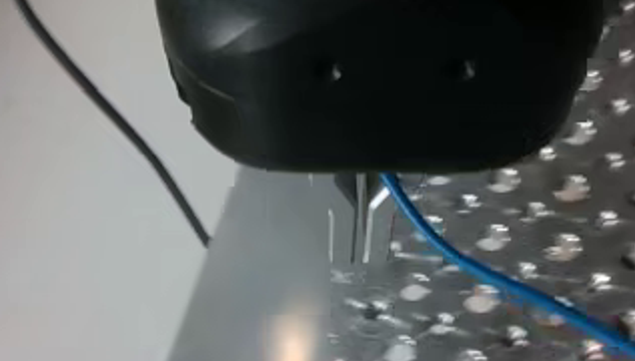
1. What's nearer the camera in this picture, the spot at pixel (129,147) or the spot at pixel (457,241)?
The spot at pixel (457,241)
2. From this vantage point, how far off is the spot at pixel (469,285)?
184 mm
3. How far away from the viewer does the spot at pixel (49,137) sit?
262 mm
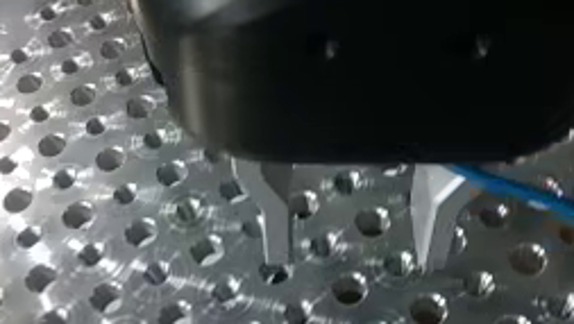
4. What's nearer the camera in this picture, the spot at pixel (5,26) or the spot at pixel (87,227)?
The spot at pixel (87,227)
5. From this vantage point, how far off is the spot at pixel (348,173)?
192 mm
6. How far away from the viewer does the spot at pixel (91,168) sit?
206 mm
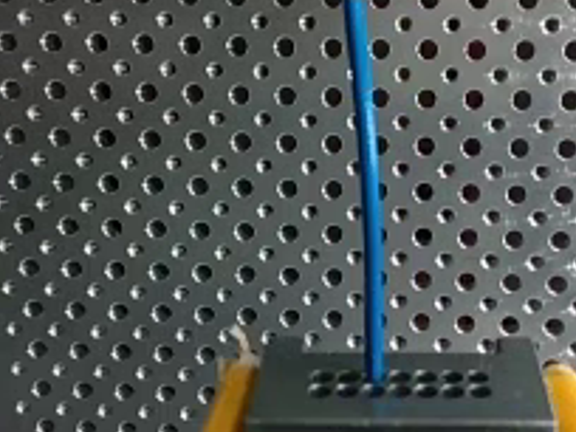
7. From this vantage point, how far off is the spot at pixel (495,4)?
345 mm
8. How far away from the viewer does the spot at pixel (340,63) sit?
360 mm
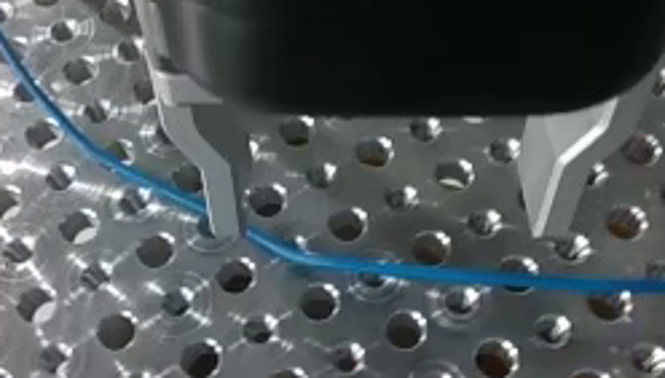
9. From this vantage point, how far off is the spot at pixel (655,116)?
200 mm
10. How far away from the viewer does the spot at pixel (269,121) sit?
203 mm
